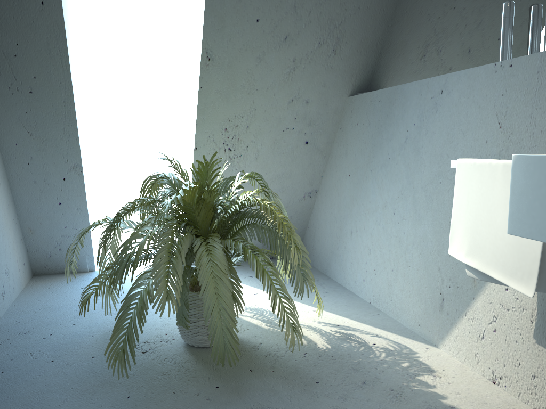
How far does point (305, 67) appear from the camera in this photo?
108 inches

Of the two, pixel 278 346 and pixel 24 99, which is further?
pixel 24 99

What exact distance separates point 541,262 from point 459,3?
4.24ft

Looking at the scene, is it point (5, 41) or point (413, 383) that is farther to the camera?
point (5, 41)

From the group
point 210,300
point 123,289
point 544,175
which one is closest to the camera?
point 544,175

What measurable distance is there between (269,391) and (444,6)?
188 centimetres

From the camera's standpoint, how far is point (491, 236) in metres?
1.53

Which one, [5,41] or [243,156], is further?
[243,156]

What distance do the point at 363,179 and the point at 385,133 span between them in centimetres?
36

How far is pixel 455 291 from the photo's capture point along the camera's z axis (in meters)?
2.04

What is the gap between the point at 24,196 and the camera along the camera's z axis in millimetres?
2907

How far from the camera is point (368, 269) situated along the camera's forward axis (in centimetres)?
279

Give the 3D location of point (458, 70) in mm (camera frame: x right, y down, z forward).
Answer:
(841, -609, 2140)

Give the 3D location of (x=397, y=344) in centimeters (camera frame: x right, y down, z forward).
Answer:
(58, 65, 220)

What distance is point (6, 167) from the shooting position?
2740 millimetres

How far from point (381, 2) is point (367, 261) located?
1456 millimetres

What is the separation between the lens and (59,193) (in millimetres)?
2955

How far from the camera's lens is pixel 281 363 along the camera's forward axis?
2.00m

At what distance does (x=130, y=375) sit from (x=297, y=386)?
26.4 inches

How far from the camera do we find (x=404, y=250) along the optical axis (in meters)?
2.40

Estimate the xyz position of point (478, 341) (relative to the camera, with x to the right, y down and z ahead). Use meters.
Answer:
(0.83, 0.55, 1.91)

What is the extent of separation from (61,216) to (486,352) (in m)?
2.59

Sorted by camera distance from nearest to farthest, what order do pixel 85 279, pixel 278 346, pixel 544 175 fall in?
pixel 544 175 → pixel 278 346 → pixel 85 279
